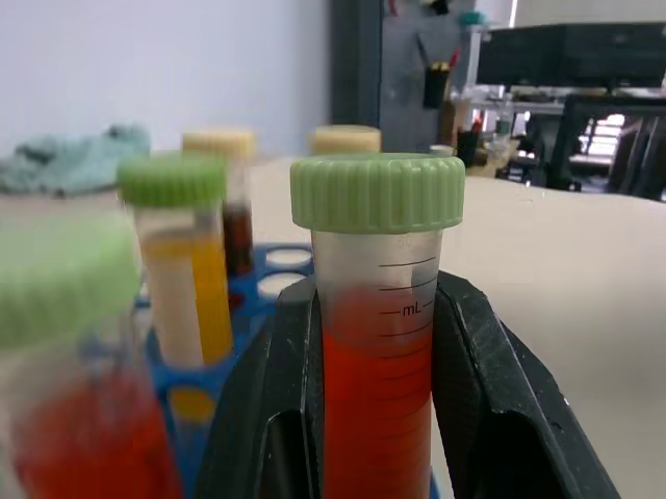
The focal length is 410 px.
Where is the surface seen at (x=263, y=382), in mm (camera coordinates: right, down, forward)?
(-10, 20, 63)

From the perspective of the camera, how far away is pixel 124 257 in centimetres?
7.3

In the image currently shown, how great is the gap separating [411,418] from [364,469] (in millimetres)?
16

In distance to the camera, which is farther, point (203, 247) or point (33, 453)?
point (203, 247)

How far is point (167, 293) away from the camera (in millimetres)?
144

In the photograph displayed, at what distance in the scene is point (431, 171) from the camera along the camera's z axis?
0.230ft

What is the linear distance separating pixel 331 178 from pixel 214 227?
8.6cm

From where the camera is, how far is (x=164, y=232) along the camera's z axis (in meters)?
0.133

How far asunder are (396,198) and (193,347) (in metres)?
0.115

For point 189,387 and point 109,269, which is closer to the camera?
point 109,269

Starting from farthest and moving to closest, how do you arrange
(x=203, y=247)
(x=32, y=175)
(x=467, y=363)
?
(x=32, y=175)
(x=203, y=247)
(x=467, y=363)

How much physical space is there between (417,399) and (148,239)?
0.100 meters

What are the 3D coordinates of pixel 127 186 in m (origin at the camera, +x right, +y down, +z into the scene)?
(-0.064, -0.020, 0.127)

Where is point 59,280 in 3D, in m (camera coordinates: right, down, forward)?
(-0.044, 0.005, 0.066)

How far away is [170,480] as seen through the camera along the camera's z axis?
10.2 centimetres

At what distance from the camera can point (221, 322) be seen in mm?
159

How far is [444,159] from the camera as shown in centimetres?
7.4

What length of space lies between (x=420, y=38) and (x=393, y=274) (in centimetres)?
128.2

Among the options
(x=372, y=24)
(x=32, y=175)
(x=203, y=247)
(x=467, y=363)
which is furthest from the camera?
(x=372, y=24)

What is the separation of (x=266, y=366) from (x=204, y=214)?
8.5 cm

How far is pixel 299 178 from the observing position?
0.076 metres

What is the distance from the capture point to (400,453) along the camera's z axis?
0.085 meters

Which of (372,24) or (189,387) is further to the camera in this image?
(372,24)
